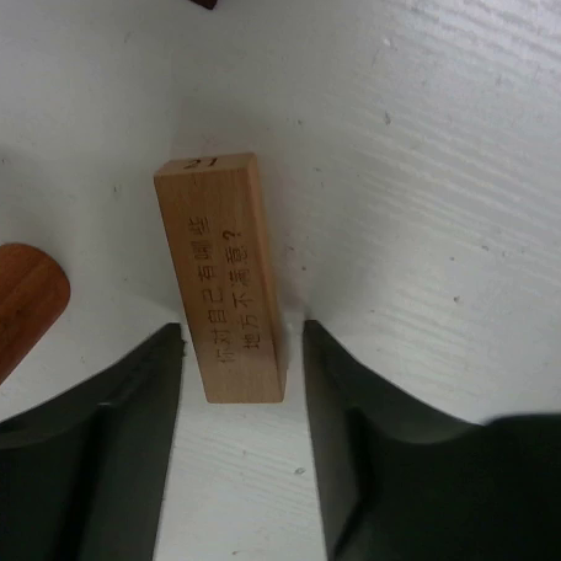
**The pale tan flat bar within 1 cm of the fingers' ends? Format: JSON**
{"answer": false}

